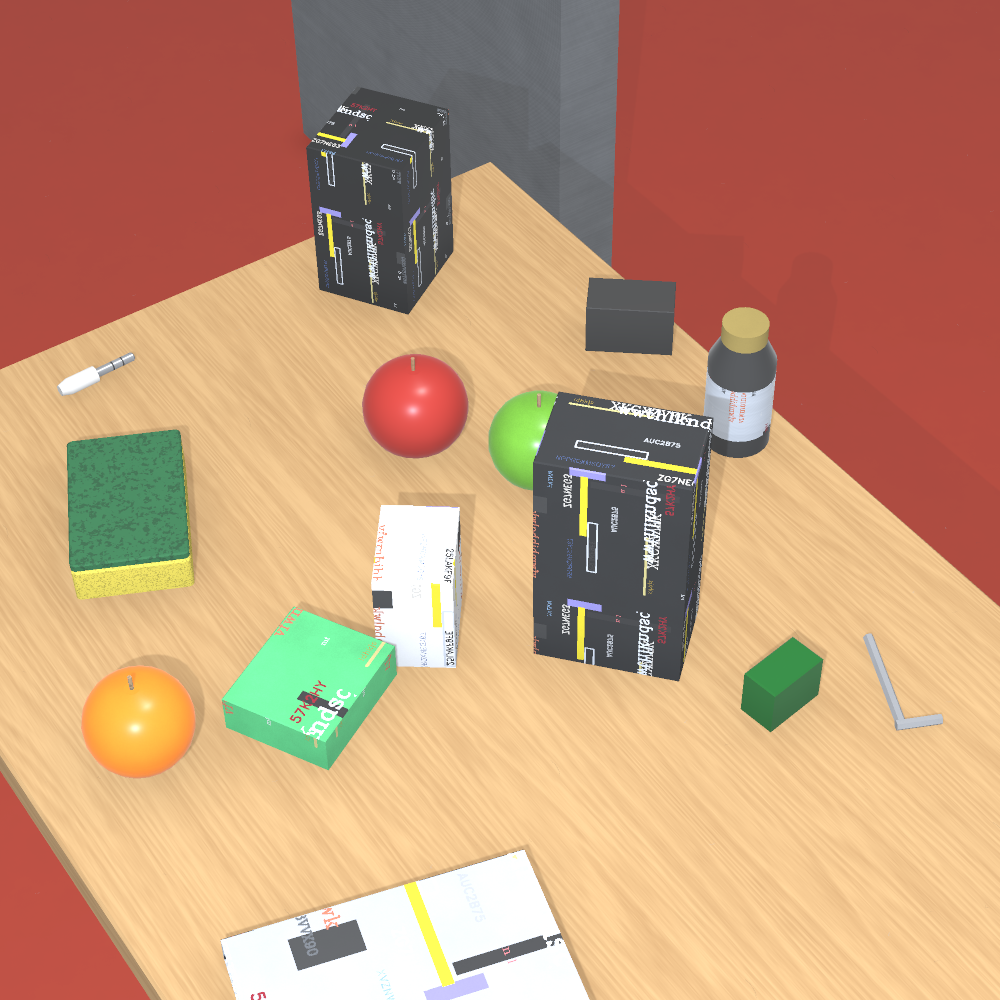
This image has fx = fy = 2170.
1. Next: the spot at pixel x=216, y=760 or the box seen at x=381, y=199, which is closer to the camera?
The spot at pixel x=216, y=760
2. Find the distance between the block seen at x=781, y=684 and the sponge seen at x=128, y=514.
0.42m
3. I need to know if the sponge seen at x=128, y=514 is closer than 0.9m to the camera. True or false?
False
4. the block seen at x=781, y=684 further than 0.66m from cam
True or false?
True
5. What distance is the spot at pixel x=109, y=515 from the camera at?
1.36m
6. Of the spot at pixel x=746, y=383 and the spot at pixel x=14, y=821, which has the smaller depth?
The spot at pixel x=746, y=383
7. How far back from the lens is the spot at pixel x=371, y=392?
1.40m
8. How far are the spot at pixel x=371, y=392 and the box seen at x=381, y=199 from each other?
0.15m
